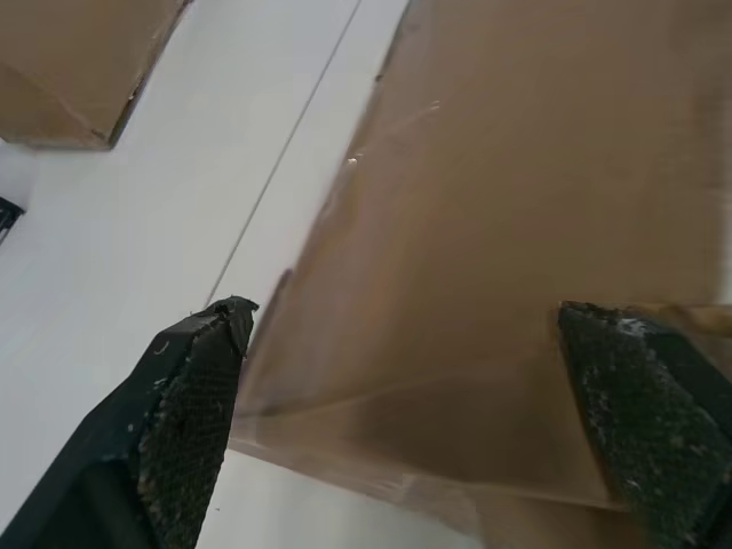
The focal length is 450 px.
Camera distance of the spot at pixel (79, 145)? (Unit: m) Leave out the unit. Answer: 0.355
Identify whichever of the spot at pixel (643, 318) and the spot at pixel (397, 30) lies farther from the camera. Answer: spot at pixel (397, 30)
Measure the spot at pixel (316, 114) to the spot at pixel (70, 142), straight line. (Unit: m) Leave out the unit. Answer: 0.216
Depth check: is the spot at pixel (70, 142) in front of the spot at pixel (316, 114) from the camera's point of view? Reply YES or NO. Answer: NO
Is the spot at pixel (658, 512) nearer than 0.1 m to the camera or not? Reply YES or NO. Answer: YES
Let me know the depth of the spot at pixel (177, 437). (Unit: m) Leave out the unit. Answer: 0.066
